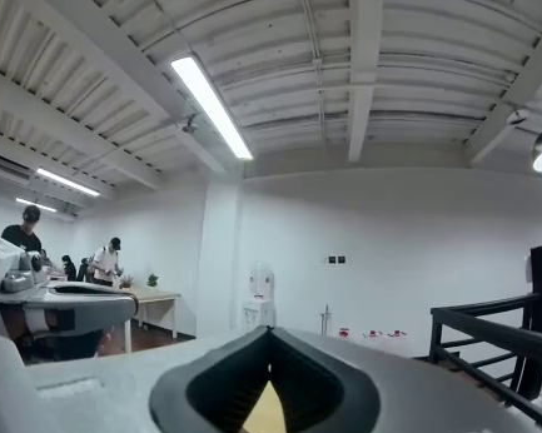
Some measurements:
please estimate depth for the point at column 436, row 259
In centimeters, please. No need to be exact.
177 cm
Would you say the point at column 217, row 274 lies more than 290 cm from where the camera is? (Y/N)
N
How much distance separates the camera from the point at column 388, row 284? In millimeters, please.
1879 mm
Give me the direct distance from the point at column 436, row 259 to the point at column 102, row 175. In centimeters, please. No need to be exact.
564 cm
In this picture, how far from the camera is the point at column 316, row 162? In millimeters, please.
2452 mm
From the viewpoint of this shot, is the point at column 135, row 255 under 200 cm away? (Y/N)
N
